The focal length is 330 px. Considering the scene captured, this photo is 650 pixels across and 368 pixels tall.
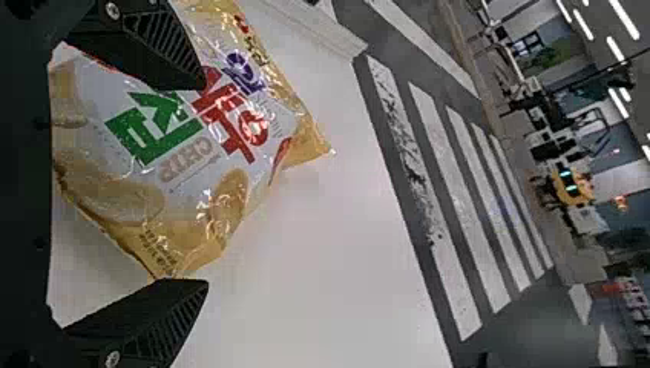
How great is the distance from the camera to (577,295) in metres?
5.640

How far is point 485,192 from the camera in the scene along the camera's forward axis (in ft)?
12.622

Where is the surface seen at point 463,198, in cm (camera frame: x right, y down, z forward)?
(127.7, 15.3, 317.9)

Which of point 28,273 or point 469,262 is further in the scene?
point 469,262

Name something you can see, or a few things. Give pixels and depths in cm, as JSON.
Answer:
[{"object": "bag", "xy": [177, 164], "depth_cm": 21.3}]

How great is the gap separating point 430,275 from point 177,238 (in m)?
2.122

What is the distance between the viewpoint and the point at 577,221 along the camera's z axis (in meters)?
7.231

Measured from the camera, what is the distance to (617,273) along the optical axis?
1036.3 cm

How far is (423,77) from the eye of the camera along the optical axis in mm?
3839

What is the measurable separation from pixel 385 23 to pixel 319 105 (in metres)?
3.465

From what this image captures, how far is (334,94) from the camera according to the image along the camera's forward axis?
0.537 metres

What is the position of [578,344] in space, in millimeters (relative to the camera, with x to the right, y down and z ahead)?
(3279, 2137, 4356)

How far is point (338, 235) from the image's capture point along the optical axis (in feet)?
1.328

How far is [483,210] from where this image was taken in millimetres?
3528

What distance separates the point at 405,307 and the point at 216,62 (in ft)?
1.226

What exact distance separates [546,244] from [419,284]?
592.7 cm

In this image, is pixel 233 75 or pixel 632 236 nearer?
pixel 233 75

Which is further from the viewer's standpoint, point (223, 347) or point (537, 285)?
point (537, 285)
